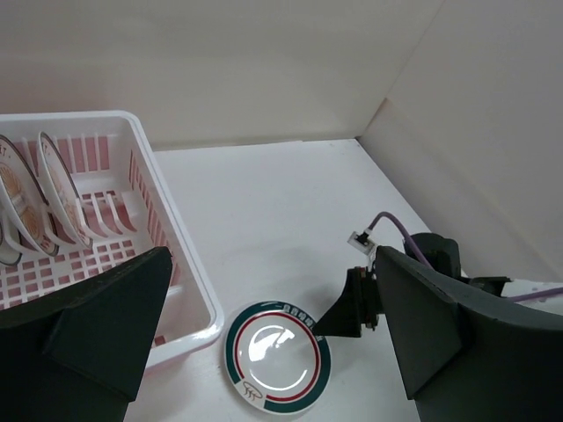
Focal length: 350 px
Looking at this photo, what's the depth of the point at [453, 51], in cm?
81.4 cm

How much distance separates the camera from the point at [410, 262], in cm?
11.8 cm

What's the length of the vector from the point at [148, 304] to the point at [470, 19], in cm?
93.0 cm

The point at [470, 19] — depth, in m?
0.771 m

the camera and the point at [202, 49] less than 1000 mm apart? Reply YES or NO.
YES

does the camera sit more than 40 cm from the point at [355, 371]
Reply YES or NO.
YES

